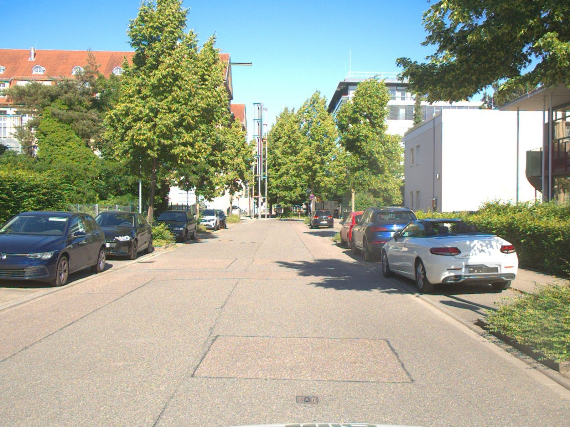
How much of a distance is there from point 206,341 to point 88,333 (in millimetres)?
1718

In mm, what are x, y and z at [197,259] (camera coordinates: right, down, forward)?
(-2846, 1439, 18903)

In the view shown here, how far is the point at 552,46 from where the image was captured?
246 inches

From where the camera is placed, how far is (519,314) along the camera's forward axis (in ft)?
23.1

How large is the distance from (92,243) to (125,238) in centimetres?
410

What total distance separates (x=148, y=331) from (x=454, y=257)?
5715mm

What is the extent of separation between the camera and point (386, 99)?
2889 cm

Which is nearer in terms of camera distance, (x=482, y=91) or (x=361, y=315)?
(x=482, y=91)

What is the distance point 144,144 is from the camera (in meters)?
20.7

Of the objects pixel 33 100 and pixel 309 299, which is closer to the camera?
pixel 309 299

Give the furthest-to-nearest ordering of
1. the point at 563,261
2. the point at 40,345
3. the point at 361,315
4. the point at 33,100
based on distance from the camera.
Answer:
the point at 33,100, the point at 563,261, the point at 361,315, the point at 40,345

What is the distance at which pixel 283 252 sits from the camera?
21.8 meters

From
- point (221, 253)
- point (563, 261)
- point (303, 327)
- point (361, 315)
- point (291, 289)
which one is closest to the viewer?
point (303, 327)

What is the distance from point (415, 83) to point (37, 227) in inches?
394

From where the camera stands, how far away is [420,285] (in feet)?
37.1

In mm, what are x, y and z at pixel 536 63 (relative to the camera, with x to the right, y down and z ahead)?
(3324, -1887, 7503)

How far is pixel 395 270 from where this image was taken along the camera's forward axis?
43.8 feet

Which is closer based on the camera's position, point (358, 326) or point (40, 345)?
point (40, 345)

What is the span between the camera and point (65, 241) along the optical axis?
40.1 feet

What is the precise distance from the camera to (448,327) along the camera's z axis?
311 inches

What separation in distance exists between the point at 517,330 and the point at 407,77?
3.29 meters

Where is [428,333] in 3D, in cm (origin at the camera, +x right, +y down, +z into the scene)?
(187, 150, 749)

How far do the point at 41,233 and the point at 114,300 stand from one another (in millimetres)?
4532
